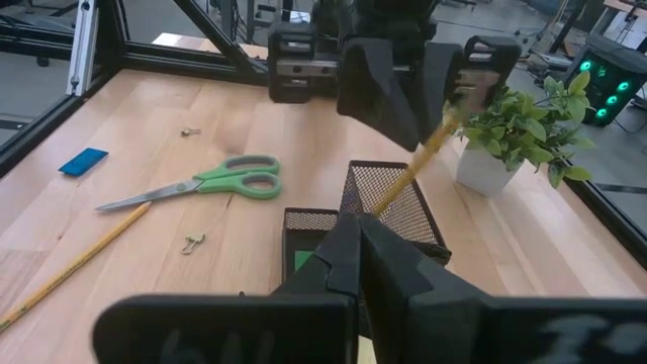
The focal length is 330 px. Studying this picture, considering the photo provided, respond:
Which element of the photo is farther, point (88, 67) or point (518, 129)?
point (88, 67)

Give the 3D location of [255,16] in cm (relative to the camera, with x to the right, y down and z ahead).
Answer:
(-59.1, -141.9, 281.9)

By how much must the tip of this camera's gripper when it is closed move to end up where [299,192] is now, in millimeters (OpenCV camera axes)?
(-38, -5, 274)

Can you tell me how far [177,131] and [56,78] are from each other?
2.23 m

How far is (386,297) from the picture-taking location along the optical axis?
0.230 feet

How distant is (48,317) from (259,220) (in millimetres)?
180

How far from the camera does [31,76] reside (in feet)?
6.54

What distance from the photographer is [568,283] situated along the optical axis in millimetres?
342

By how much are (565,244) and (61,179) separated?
1.873 ft

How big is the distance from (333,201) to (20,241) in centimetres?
29.1

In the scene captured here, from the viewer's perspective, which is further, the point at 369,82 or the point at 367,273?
the point at 369,82

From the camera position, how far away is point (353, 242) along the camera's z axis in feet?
0.28

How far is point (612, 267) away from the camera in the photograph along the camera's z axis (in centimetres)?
36.9

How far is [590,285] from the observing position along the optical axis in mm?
344

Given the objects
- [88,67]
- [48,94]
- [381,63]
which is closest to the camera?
[381,63]

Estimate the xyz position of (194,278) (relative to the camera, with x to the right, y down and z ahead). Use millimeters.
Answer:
(-111, 84, 280)

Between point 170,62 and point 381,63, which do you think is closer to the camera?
point 381,63

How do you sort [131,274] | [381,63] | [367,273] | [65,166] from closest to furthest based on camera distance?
[367,273], [381,63], [131,274], [65,166]

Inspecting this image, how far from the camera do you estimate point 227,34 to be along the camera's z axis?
538 millimetres

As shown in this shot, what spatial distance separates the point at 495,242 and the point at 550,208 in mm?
129

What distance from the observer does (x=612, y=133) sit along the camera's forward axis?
2.92 meters

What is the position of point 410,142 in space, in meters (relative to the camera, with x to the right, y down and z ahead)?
(0.050, -0.022, 0.188)

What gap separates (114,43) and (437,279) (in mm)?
631

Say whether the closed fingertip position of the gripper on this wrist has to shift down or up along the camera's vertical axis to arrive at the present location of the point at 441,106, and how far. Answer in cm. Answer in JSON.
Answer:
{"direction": "up", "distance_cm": 6.3}

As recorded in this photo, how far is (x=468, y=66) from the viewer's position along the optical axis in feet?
0.79

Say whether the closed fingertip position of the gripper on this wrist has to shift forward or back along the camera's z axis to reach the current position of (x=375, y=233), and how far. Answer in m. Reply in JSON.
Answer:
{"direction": "back", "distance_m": 0.019}

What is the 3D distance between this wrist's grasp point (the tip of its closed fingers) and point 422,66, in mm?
154
